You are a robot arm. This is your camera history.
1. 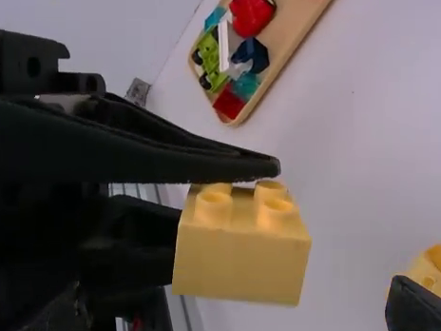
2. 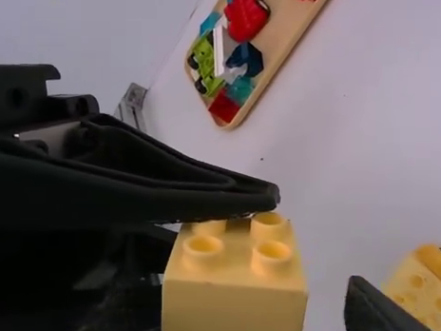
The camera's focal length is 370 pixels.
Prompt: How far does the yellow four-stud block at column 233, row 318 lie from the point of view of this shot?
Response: 3.3 inches

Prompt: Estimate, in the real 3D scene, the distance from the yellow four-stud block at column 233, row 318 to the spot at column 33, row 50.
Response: 30.7 inches

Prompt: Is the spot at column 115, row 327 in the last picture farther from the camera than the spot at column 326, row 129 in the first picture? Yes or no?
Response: no

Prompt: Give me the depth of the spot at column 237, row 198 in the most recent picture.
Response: 3.9 inches

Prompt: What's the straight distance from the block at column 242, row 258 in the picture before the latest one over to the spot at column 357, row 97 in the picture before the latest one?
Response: 11.3 inches

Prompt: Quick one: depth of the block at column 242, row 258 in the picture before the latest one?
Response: 3.6 inches

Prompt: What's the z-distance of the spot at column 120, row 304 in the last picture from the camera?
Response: 3.0 inches

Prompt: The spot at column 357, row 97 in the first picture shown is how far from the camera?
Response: 13.3 inches

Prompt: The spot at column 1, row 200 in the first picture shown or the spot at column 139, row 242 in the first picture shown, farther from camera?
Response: the spot at column 139, row 242 in the first picture shown

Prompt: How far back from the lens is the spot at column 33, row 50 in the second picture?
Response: 28.6 inches

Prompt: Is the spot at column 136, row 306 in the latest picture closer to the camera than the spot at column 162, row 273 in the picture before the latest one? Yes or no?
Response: yes

